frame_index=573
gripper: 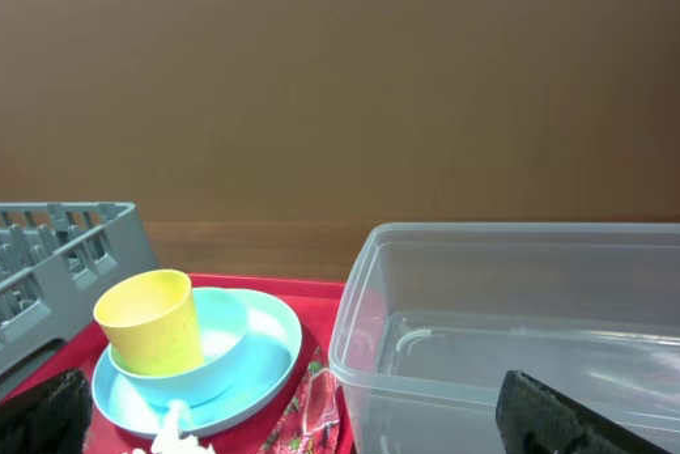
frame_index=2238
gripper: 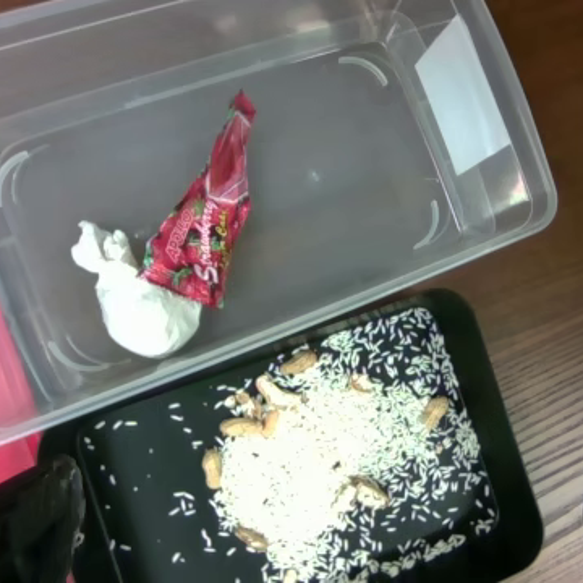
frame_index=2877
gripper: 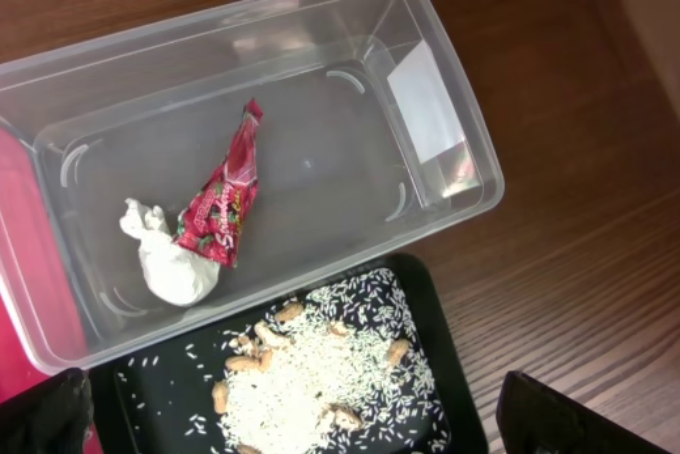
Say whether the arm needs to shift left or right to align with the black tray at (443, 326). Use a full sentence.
Relative to the gripper, the black tray at (443, 326) is on the right.
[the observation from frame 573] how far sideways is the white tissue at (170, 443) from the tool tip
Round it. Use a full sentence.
The lateral move that lines the hand up with the white tissue at (170, 443) is 8 centimeters to the left.
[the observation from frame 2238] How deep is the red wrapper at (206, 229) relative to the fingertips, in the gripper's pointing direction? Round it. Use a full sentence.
The approach-axis offset between the TCP and the red wrapper at (206, 229) is 23 centimeters.
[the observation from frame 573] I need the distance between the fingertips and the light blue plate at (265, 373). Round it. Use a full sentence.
Measured at the fingertips, my distance to the light blue plate at (265, 373) is 27 centimeters.
